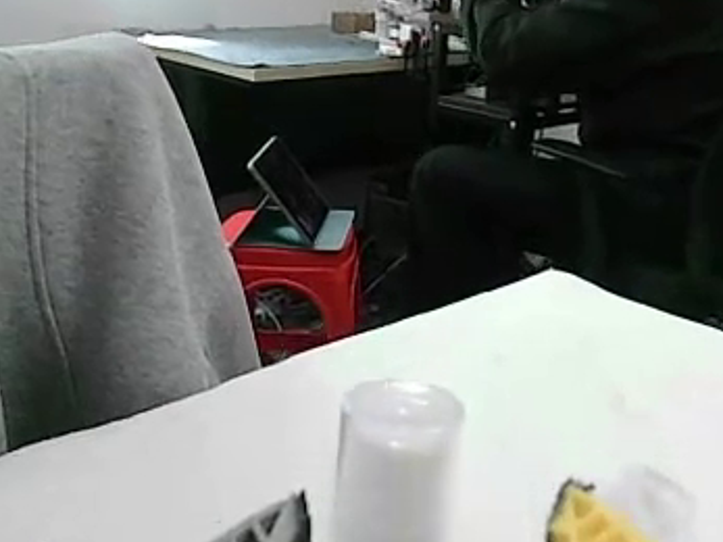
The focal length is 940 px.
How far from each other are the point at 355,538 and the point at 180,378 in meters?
0.494

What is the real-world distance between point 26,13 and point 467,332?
89.29 inches

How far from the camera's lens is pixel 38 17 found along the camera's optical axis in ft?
8.439

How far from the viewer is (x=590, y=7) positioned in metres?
1.533

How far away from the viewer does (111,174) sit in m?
0.557

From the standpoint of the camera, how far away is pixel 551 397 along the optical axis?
1.772 ft

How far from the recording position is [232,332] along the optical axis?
649 millimetres

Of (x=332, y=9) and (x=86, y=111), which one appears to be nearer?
(x=86, y=111)

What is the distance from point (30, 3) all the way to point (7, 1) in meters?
0.057

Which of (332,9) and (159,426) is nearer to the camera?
(159,426)

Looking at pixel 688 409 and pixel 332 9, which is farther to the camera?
pixel 332 9

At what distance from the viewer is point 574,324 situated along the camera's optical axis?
0.633m

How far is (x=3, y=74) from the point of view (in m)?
0.490

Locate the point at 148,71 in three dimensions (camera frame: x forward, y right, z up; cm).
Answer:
(57.3, -12.6, 11.8)

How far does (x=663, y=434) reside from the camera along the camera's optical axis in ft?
1.687

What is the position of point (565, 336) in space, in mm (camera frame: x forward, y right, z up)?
(615, 135, -43)

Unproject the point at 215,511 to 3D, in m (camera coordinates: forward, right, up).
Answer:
(0.439, -0.069, -0.113)

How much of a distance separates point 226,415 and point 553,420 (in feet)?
0.600

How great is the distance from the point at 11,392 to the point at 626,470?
0.347m

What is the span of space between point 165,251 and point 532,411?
24.2 centimetres

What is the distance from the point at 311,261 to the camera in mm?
1927
